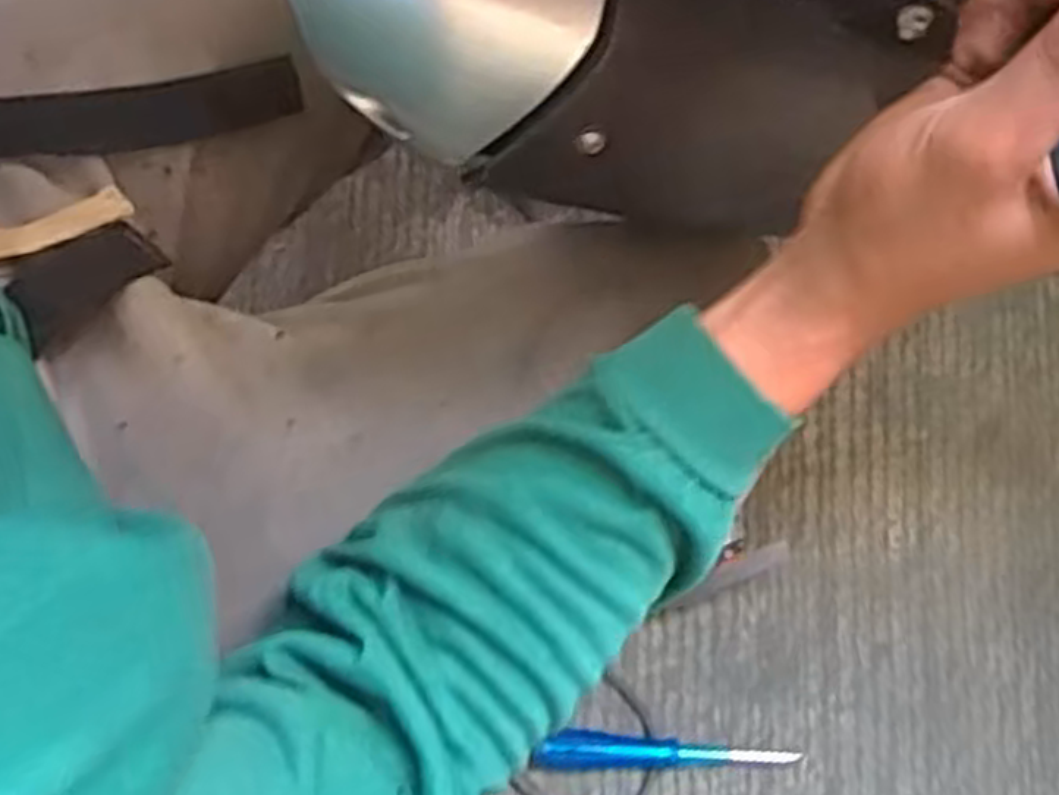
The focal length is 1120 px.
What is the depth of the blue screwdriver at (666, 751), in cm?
83.7
